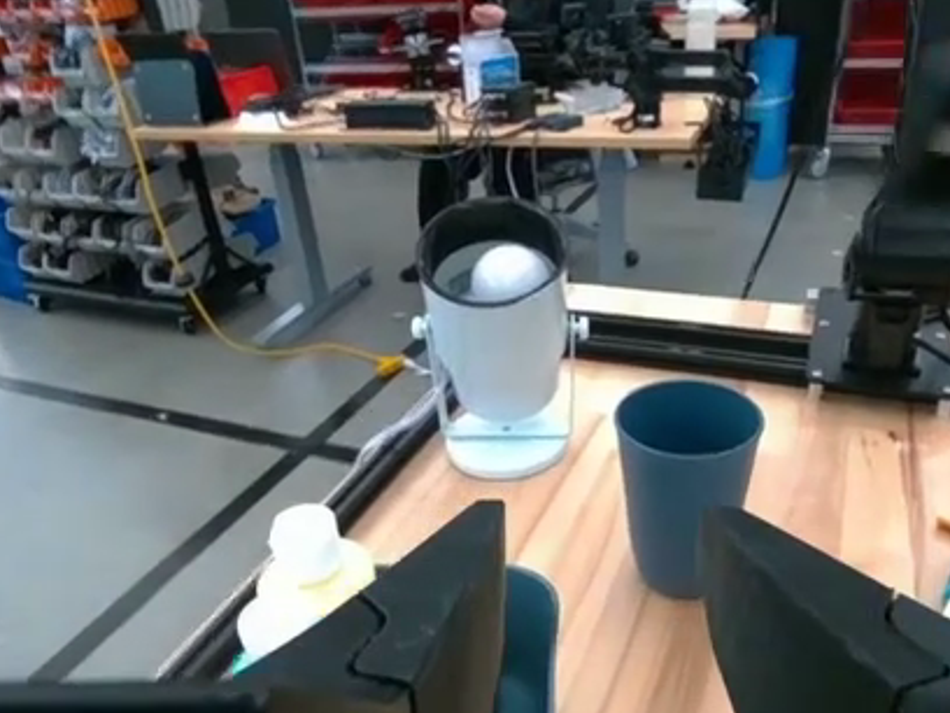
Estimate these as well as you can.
Operator: what sideways move puts the gripper in line with the dark blue cup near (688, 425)? In inches, please. Count left as positive.
Robot: -3.3
Operator: Quick one: depth of the dark blue cup? In inches, please.
Robot: 18.7
